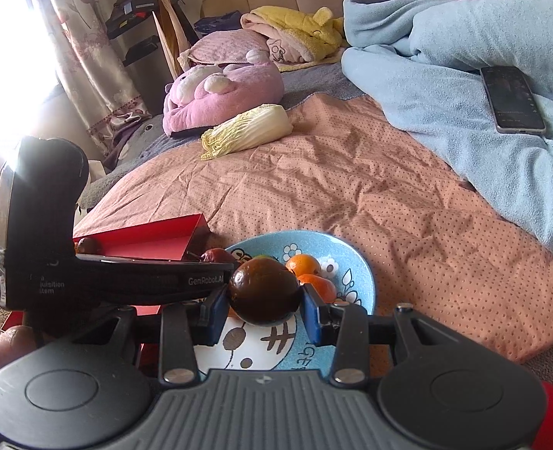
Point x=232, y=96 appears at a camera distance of 63.6 cm.
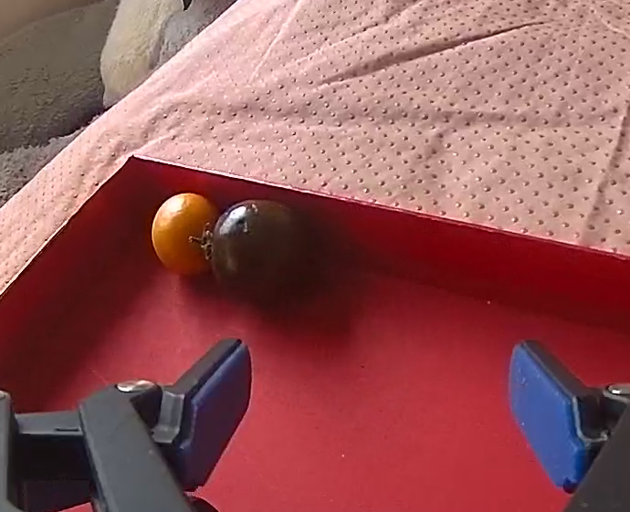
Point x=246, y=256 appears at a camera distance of 24.1 cm.
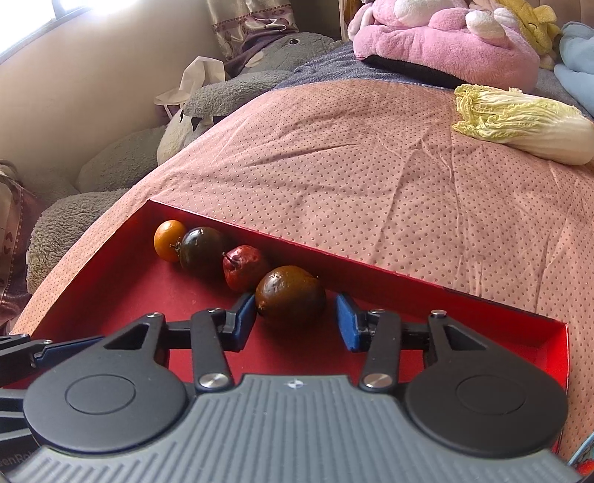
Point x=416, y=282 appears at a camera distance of 14.1 cm.
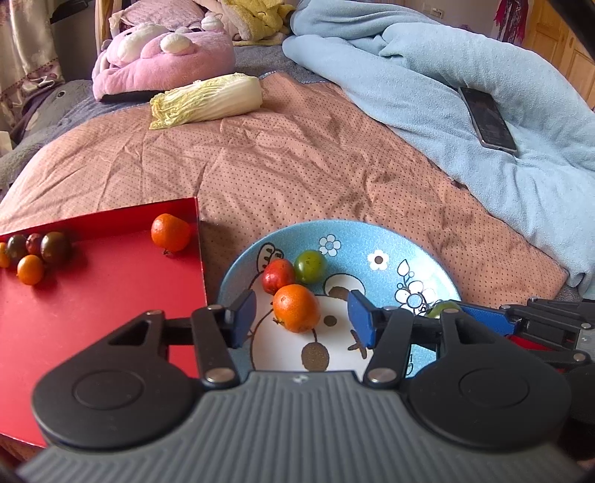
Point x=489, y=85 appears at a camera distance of 37.8 cm.
